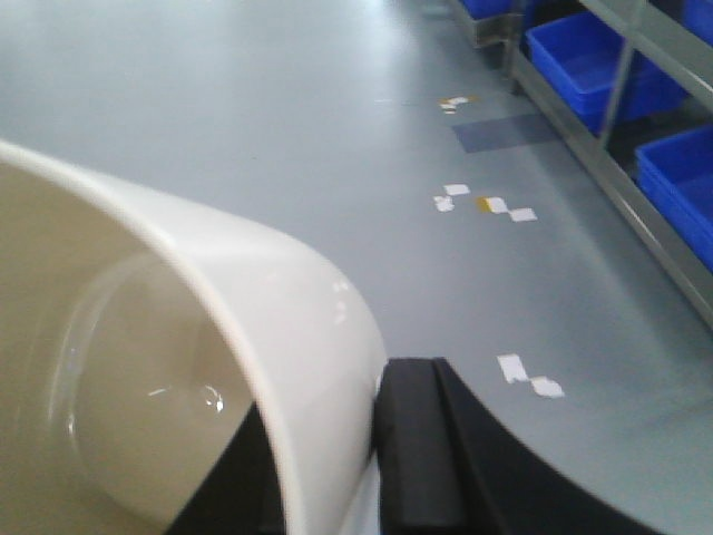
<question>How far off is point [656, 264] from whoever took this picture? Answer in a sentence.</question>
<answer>In camera coordinates, point [656, 264] has a depth of 1.39 metres.</answer>
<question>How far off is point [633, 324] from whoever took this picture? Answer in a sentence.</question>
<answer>In camera coordinates, point [633, 324] has a depth of 1.27 metres.</answer>
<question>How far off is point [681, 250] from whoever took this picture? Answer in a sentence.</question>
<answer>In camera coordinates, point [681, 250] has a depth of 1.21 metres.</answer>
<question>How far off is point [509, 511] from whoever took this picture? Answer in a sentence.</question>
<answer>In camera coordinates, point [509, 511] has a depth of 0.07 metres.</answer>
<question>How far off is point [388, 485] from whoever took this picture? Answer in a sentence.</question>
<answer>In camera coordinates, point [388, 485] has a depth of 0.09 metres.</answer>
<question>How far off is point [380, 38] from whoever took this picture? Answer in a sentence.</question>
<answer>In camera coordinates, point [380, 38] has a depth of 2.45 metres.</answer>
